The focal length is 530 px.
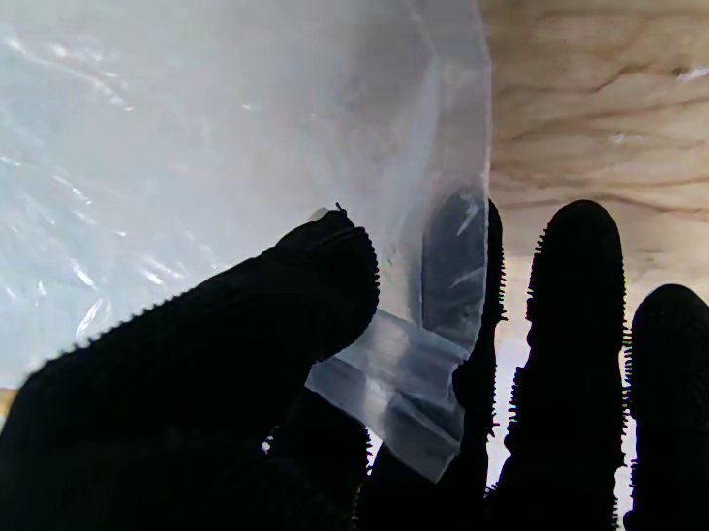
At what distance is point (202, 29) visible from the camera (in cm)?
10.0

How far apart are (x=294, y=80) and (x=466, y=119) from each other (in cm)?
3.4

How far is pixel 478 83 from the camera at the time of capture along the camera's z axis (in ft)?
0.303

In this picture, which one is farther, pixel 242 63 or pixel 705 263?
pixel 705 263

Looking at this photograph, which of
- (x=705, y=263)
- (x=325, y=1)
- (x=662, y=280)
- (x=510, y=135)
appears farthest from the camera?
(x=662, y=280)

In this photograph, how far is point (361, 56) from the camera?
92 millimetres

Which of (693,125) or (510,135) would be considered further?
(510,135)

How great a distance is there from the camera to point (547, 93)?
91mm

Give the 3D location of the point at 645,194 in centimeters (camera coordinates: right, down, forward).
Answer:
(6.6, -1.6, 11.3)

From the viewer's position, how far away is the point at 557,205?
0.132m

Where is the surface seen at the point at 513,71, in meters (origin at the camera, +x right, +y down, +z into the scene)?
(0.028, -0.034, 0.090)

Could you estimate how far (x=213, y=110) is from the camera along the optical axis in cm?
11.9

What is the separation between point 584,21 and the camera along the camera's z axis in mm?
74

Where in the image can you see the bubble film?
(408, 366)

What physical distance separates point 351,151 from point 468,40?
1.43 inches

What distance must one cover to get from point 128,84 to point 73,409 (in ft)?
0.273

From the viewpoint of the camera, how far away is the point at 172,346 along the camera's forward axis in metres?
0.068

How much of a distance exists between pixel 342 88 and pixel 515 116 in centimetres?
3.4
